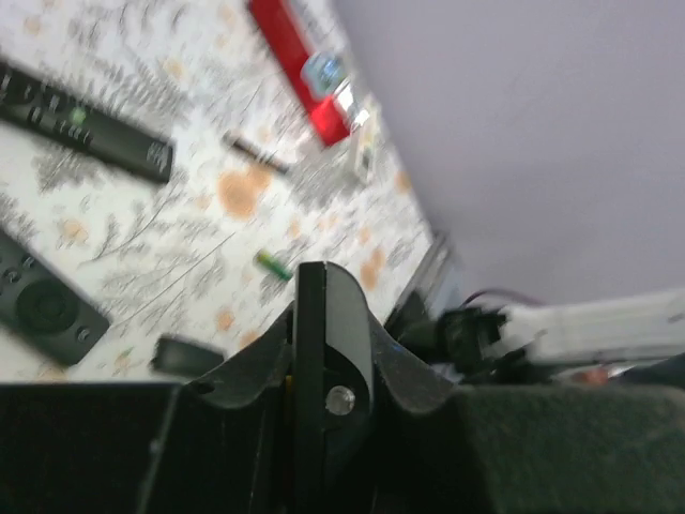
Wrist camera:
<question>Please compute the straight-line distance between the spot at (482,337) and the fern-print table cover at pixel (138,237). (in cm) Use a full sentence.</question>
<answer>From the spot at (482,337) to the fern-print table cover at pixel (138,237) it is 36.4 cm.</answer>
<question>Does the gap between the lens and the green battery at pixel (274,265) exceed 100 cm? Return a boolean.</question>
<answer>False</answer>
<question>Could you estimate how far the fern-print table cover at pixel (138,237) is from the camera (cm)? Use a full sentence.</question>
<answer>In this image, the depth of the fern-print table cover at pixel (138,237) is roughly 30.1 cm.</answer>
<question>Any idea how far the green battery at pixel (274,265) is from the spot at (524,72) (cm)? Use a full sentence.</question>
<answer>The estimated distance from the spot at (524,72) to the green battery at pixel (274,265) is 47.9 cm.</answer>
